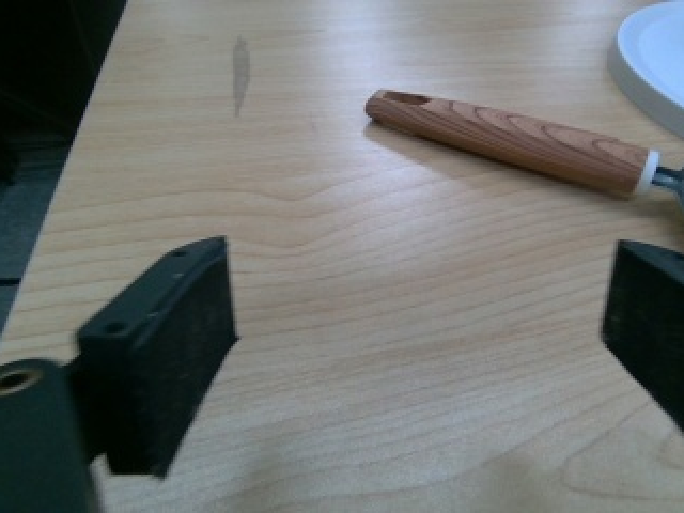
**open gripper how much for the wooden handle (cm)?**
2.0 centimeters

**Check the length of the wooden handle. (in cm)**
12.1 centimeters

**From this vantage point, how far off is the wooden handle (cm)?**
17.7 centimeters

